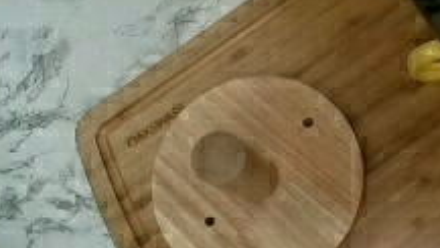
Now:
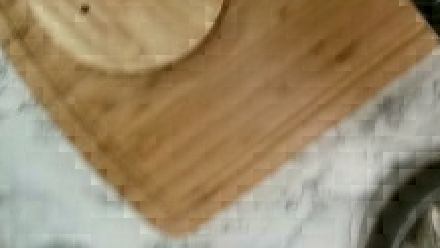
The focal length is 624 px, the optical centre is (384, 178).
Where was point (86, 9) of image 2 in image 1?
[211, 220]
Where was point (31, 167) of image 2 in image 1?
out of view
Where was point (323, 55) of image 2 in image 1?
out of view
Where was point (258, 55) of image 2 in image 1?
out of view
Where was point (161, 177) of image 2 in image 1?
out of view
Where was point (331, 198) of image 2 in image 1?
out of view
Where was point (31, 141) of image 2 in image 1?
out of view
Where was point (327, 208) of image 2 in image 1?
out of view
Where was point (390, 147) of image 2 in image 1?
out of view
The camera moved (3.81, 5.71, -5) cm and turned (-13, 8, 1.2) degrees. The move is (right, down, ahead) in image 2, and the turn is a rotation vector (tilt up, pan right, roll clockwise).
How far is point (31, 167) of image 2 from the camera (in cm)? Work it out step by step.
In image 1: out of view, so can't triangulate
Depth by eye: about 48.4 cm
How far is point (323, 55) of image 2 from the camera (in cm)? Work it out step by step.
In image 1: out of view, so can't triangulate
Depth by eye: about 47.5 cm
